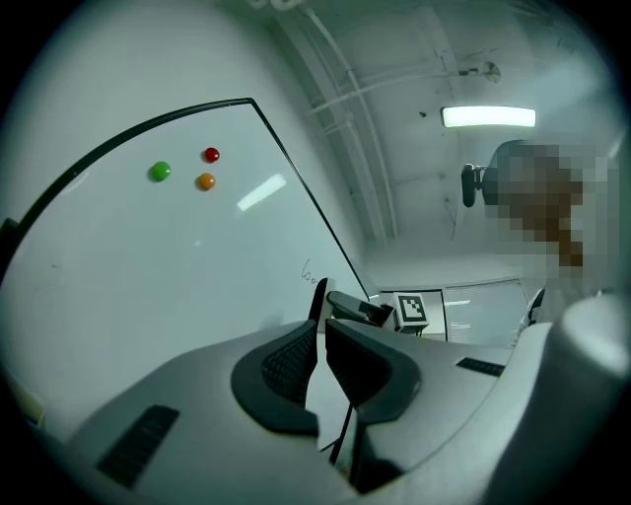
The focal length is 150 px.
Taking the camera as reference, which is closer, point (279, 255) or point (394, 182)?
point (279, 255)

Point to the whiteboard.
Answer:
(159, 277)

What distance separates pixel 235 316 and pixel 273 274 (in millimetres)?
124

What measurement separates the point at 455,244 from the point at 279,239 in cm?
303.8

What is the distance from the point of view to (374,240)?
291.1cm

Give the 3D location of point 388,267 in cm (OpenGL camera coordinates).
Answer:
(125.4, -29.2, -240.8)

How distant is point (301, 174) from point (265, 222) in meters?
0.93

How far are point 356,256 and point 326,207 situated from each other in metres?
1.09

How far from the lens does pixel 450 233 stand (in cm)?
219.6

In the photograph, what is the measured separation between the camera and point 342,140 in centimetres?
175.1

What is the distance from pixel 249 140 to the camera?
1.001 ft

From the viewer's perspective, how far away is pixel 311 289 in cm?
45.0

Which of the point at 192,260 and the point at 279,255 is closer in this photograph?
the point at 192,260

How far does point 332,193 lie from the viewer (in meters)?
1.65

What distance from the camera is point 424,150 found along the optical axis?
5.080ft

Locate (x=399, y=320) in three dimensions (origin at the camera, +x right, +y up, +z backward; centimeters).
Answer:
(14.1, -11.7, -21.9)

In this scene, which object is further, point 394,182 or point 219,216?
point 394,182

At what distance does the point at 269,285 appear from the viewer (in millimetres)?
320
